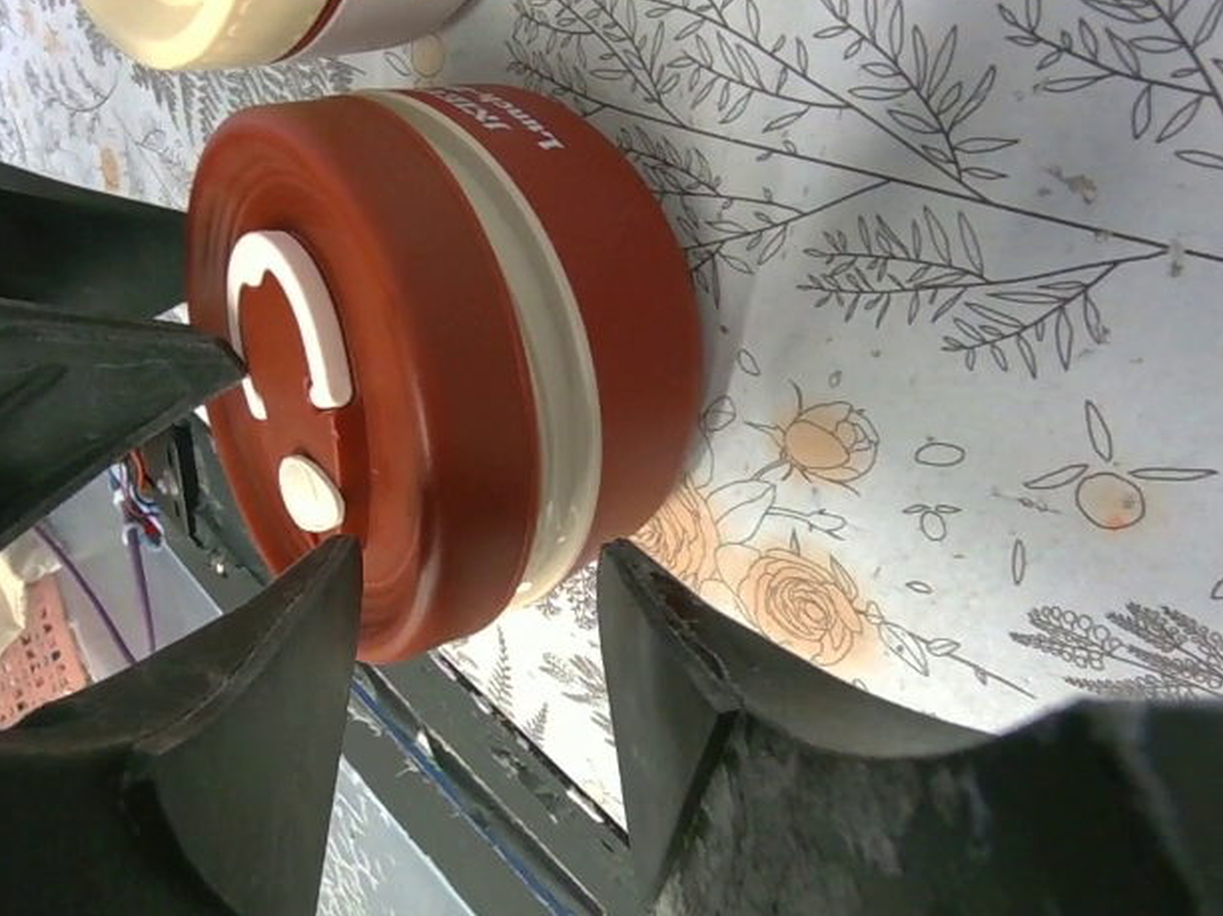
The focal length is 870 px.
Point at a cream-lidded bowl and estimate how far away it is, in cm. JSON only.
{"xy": [196, 12], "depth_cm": 16.1}
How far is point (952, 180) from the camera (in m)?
0.134
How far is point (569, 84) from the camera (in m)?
0.183
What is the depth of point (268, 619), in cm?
10.2
